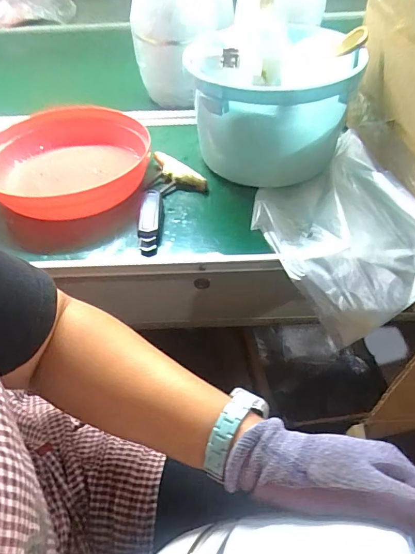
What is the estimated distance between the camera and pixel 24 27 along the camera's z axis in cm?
84.8

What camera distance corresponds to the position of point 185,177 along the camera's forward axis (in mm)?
499

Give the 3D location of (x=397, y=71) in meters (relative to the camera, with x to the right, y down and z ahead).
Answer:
(0.220, -0.237, 0.460)

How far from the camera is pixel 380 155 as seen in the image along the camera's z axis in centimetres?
52.7

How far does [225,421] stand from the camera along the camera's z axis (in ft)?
0.815

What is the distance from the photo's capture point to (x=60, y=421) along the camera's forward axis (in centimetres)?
38.3

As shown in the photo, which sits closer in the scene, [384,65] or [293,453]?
[293,453]

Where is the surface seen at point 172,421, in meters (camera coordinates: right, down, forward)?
(-0.025, 0.103, 0.265)

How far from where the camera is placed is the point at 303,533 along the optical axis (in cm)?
20.9

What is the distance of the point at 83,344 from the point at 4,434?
3.97 inches

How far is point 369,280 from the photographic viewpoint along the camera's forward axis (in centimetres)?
40.9

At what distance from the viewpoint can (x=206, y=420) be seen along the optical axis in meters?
0.255

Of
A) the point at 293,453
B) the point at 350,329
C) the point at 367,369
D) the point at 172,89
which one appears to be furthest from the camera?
the point at 367,369

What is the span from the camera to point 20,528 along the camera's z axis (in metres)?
0.177

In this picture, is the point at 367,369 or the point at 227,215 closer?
the point at 227,215

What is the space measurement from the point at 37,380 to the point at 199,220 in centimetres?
25.6

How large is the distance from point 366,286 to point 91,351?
11.33 inches

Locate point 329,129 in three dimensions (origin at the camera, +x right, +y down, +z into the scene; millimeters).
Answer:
(145, -173, 466)

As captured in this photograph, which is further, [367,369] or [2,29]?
[2,29]

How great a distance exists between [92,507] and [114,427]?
88 millimetres

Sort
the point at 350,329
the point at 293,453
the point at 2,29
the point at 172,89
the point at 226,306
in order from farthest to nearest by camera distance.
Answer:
the point at 2,29, the point at 172,89, the point at 226,306, the point at 350,329, the point at 293,453

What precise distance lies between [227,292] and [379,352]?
451 mm

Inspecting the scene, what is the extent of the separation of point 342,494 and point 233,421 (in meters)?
0.077
